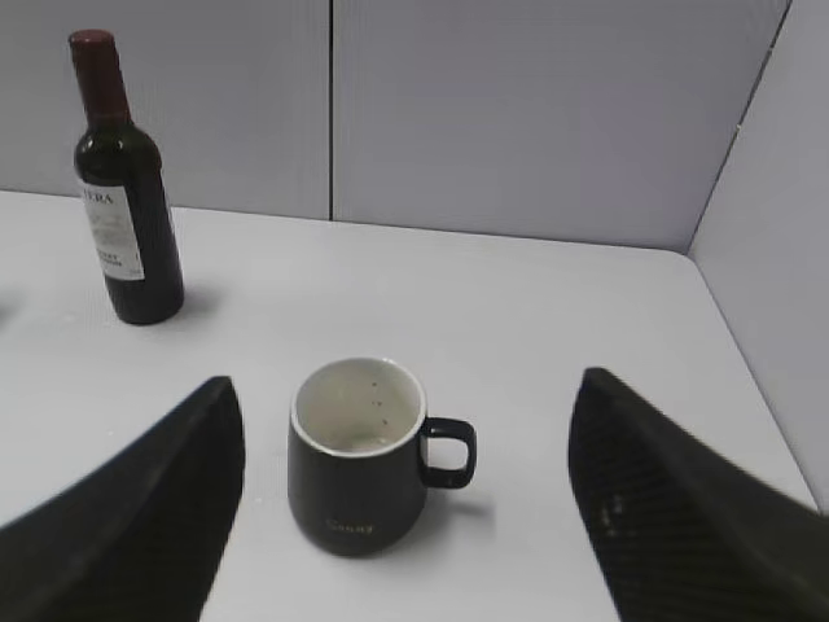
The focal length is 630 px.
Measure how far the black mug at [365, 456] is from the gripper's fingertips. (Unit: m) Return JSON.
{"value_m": 0.226}
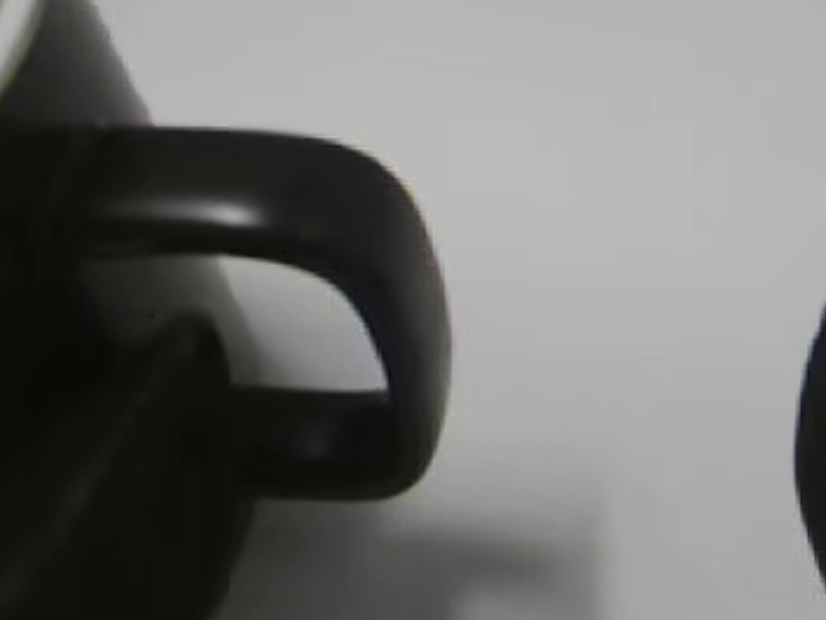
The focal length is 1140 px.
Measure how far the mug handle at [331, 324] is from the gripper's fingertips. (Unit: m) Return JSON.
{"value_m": 0.064}
